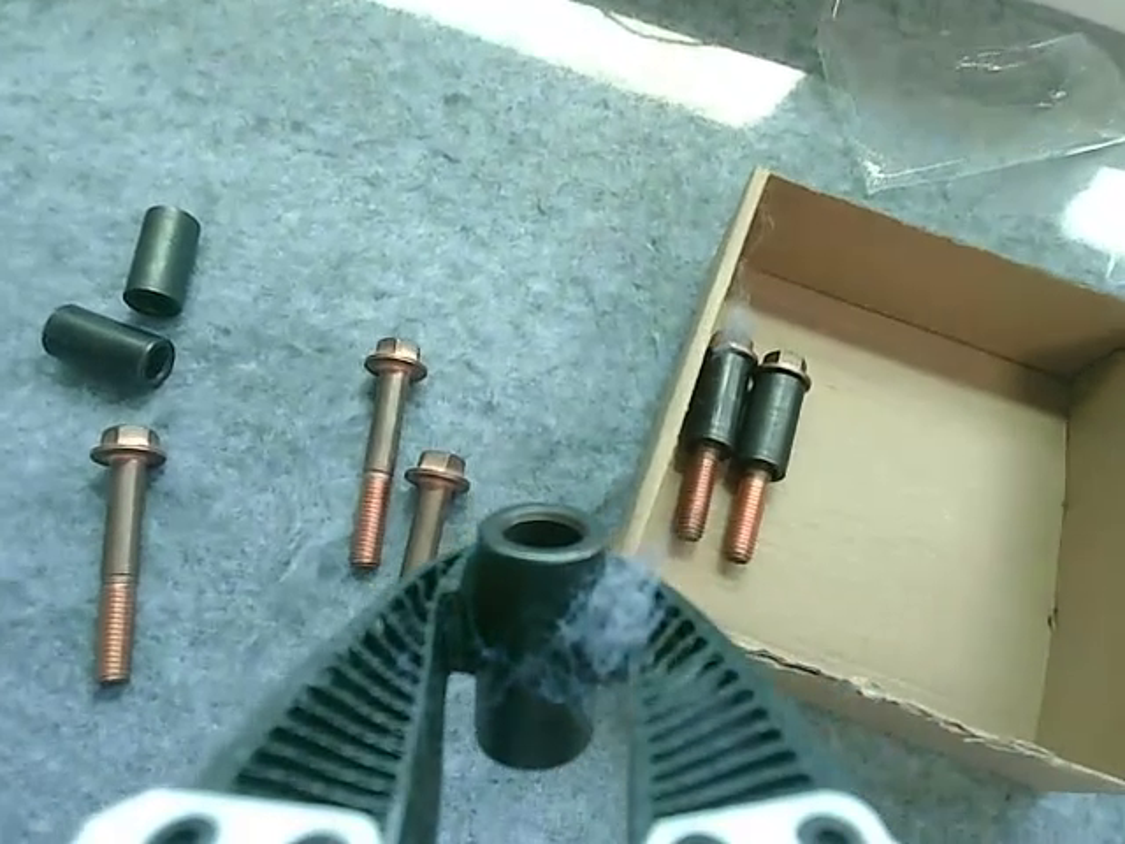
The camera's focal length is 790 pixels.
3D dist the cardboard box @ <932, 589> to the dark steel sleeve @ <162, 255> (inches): 11.0
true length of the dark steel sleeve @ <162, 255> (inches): 1.5
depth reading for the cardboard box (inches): 10.4
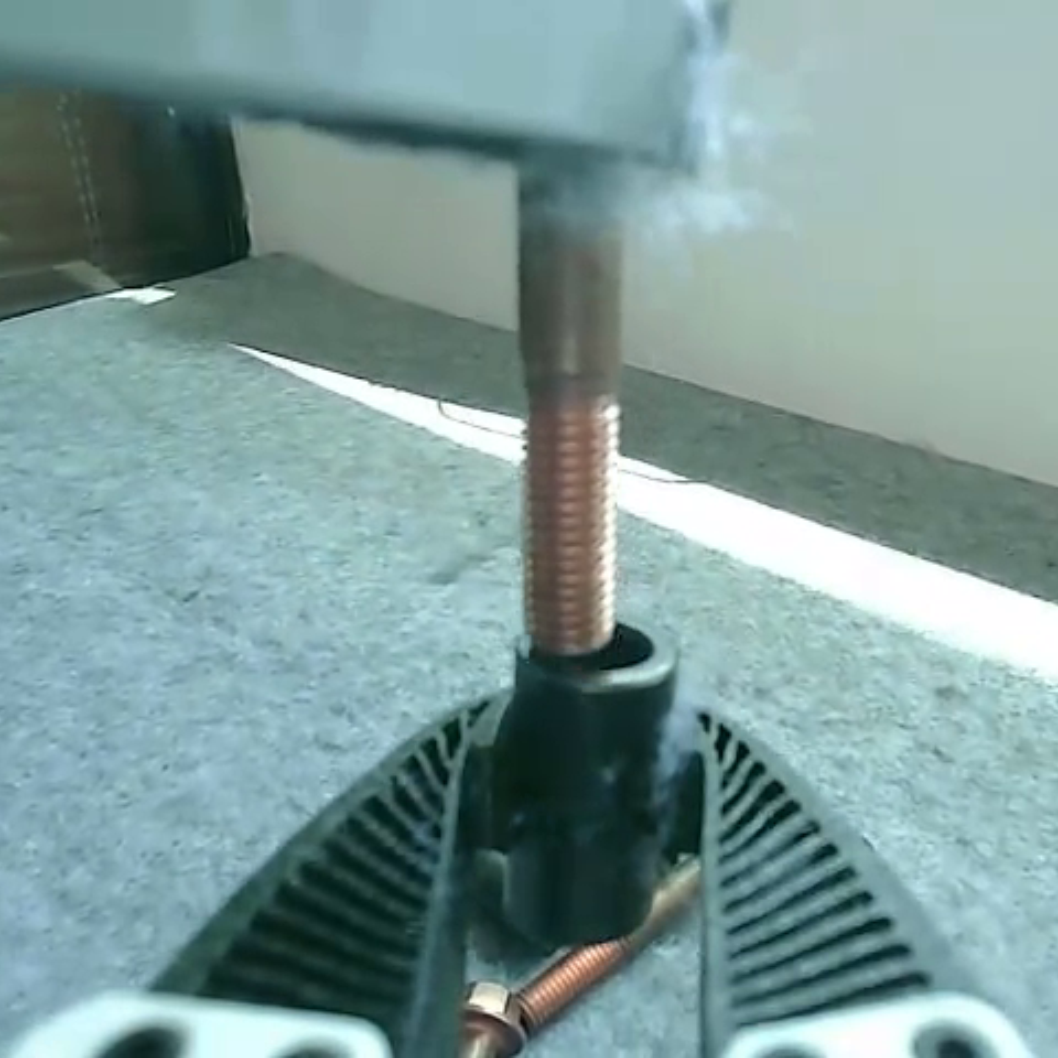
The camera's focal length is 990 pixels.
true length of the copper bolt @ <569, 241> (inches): 1.9
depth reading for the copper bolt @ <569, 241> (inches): 3.5
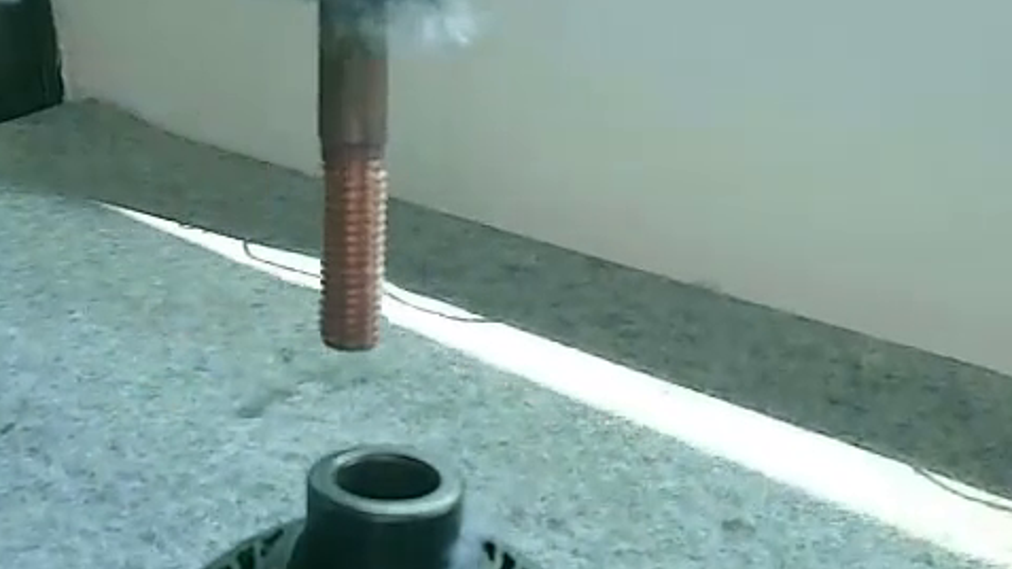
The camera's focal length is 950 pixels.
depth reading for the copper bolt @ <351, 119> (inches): 5.1
